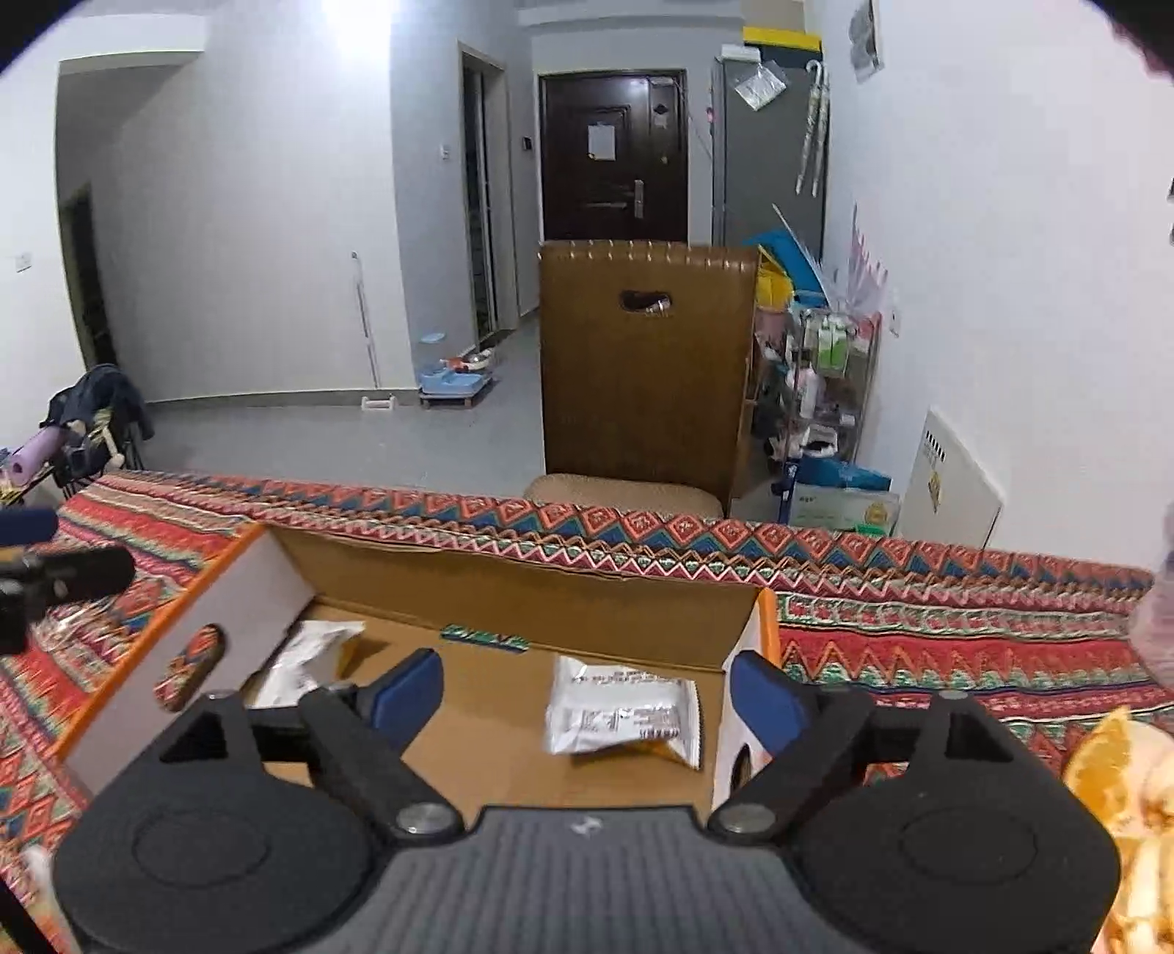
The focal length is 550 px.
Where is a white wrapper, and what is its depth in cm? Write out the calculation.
Pixel: (601, 707)
Opposite edges: (549, 703), (700, 720)
Size in pixels = √((700 − 549)² + (720 − 703)²) = 152 px
Real size ≈ 7.9 cm
Depth = focal length × real size ÷ size in pixels = 550 × 7.9 ÷ 152 = 28.6 cm
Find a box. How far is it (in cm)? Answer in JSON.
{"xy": [829, 508], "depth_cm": 134.3}
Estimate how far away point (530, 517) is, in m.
0.451
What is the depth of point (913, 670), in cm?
29.5
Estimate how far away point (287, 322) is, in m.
2.507
